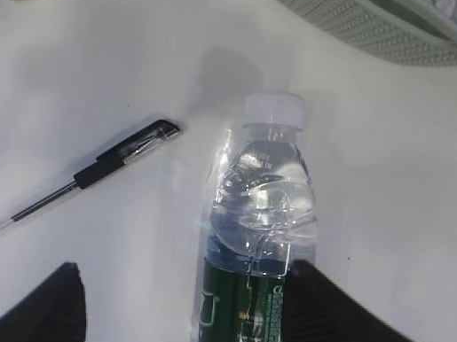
Query: Does the white cap lie left or right of the jaws?
Result: Right
Query: Does the pen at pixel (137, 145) lie left or right of the jaws?
Result: Left
Query: in gripper frame, up/down to the white cap?
Result: Up 1.4 centimetres
Query: How much reach is still needed along the approach axis to get level with the white cap?
Result: About 12.4 centimetres
Query: What is the forward (approach-axis) distance from the jaw tips to the pen?
Result: About 14.6 centimetres
